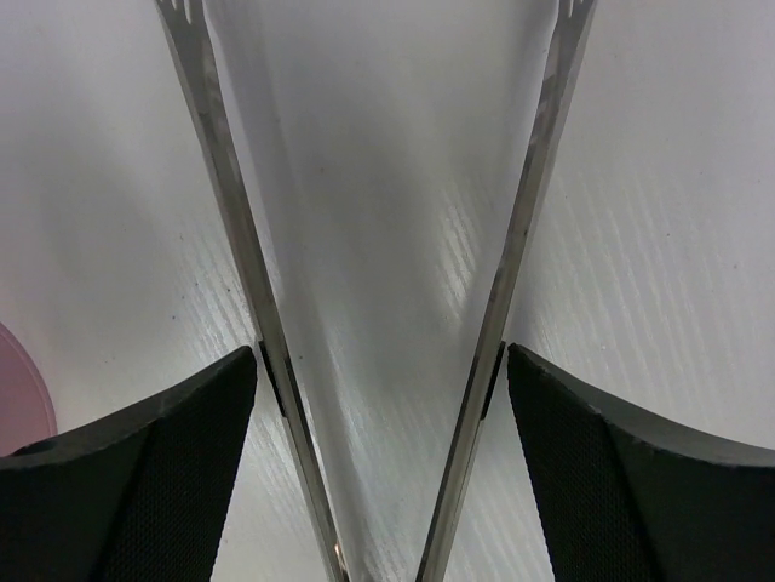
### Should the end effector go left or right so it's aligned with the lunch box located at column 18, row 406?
left

